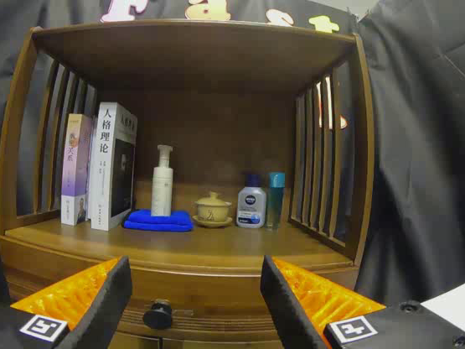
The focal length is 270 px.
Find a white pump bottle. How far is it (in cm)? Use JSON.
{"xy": [162, 173], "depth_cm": 59.4}
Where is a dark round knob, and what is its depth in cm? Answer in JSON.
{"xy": [158, 315], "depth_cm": 26.4}
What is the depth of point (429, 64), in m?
0.86
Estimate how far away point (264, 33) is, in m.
0.39
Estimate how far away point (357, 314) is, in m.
0.07
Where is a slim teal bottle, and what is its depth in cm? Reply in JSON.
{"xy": [277, 177], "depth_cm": 57.2}
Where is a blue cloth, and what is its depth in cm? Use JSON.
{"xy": [143, 221], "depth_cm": 51.3}
